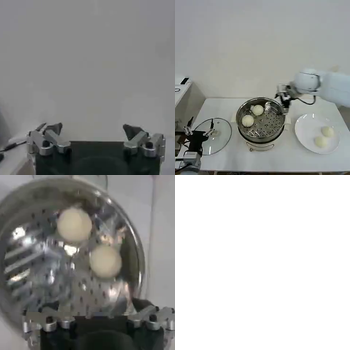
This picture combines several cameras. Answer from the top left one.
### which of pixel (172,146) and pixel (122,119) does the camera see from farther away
pixel (122,119)

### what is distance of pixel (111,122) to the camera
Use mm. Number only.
680

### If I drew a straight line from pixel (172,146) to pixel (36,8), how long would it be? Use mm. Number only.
771

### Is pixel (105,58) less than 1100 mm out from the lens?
Yes.

